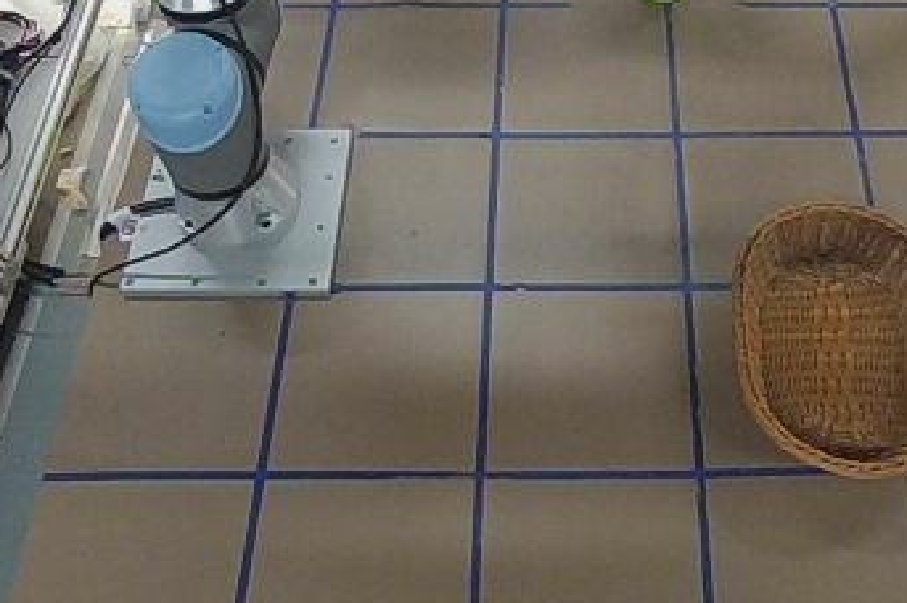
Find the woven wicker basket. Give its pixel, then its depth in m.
(850, 331), 1.129 m
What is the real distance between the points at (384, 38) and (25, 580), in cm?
83.0
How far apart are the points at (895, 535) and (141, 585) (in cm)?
78.4
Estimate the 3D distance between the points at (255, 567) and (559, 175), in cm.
60.1
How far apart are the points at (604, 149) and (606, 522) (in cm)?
51.2
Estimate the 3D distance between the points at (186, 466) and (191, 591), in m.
0.14
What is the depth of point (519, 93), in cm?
134.3
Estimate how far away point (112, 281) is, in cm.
118.9
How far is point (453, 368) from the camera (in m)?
1.13
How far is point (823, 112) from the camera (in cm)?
131.6
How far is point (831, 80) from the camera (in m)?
1.35
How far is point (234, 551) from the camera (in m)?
1.02
